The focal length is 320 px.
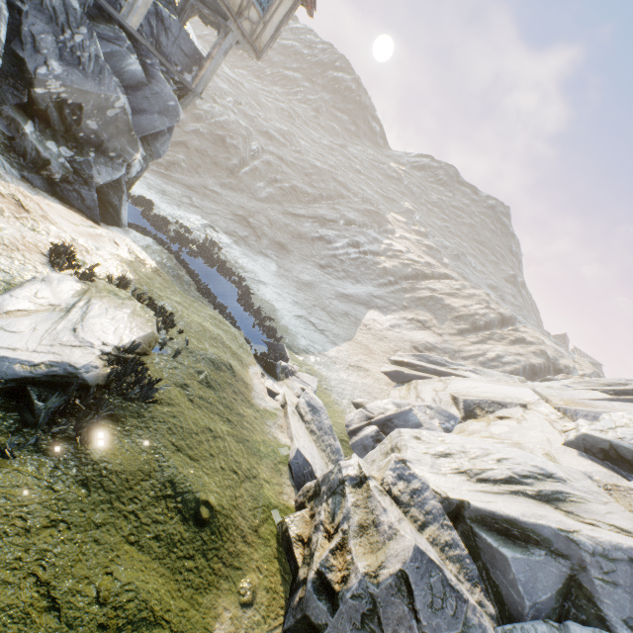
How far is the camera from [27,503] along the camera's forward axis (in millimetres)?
3350

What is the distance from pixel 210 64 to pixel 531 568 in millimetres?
19470

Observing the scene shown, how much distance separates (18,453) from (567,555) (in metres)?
9.03

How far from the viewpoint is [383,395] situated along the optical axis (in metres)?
17.3

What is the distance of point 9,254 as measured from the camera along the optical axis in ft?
18.2

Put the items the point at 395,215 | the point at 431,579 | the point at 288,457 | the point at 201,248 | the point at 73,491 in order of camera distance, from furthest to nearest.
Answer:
the point at 395,215 > the point at 201,248 > the point at 288,457 > the point at 431,579 > the point at 73,491

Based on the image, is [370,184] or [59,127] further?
[370,184]

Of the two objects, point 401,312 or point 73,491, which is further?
point 401,312

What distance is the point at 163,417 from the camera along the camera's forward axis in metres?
5.51

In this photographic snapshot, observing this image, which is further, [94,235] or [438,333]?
[438,333]

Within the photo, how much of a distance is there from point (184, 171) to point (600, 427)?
106ft

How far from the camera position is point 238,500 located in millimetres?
5734

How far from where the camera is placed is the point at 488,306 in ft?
126

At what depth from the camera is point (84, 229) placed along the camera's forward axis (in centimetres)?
871

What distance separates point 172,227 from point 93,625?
19.8 m

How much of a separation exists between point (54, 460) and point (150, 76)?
14.5 metres

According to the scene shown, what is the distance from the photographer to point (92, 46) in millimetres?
7906

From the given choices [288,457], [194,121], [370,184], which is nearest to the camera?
[288,457]

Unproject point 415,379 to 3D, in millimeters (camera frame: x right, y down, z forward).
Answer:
(6286, 3972, 20016)

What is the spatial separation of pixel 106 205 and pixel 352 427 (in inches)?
496

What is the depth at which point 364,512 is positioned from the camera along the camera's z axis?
17.9 ft

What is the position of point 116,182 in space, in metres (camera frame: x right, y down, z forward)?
(-7.40, -4.95, 11.70)

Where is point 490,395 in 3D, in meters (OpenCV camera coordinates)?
(8.95, 4.06, 16.33)
